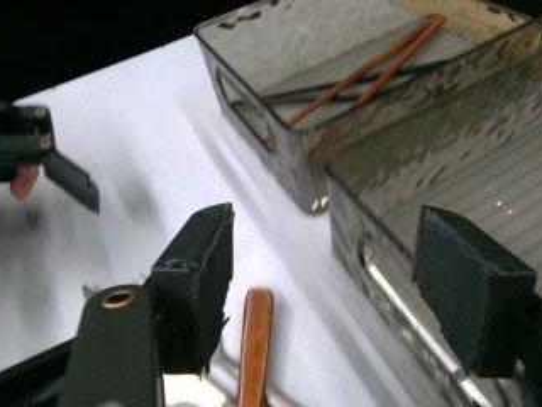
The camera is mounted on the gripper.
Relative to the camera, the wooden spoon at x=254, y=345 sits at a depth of 19 cm.
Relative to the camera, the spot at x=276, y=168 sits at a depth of 26 cm.
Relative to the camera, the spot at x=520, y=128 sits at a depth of 26 cm.
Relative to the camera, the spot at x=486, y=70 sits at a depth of 23 cm.
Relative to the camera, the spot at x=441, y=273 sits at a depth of 9 cm.
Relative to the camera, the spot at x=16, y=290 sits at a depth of 25 cm.
